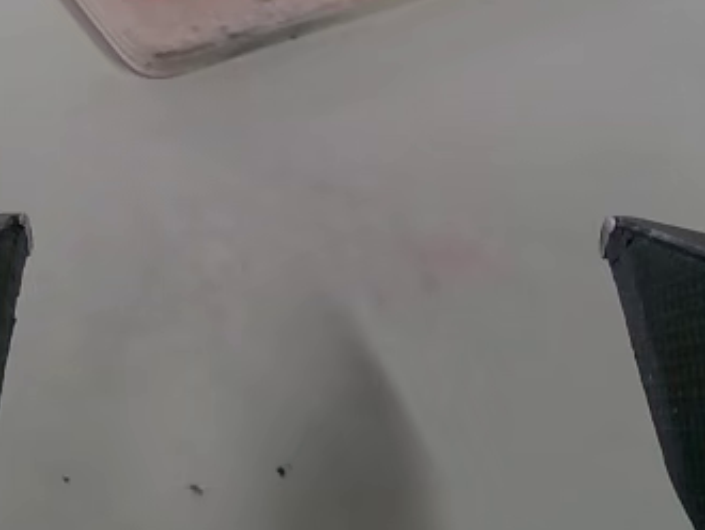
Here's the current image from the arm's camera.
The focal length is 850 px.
front-most of point <327, 35>, point <421, 501>:
point <421, 501>
further back: point <99, 434> or point <381, 20>:
point <381, 20>
point <285, 45> distance from lens (cm):
17.6
camera range to point <142, 208> (cm):
14.2
range point <421, 501> to point <285, 45> (cm):
9.8
3D dist point <327, 35> to point <201, 1> (cm):
2.9
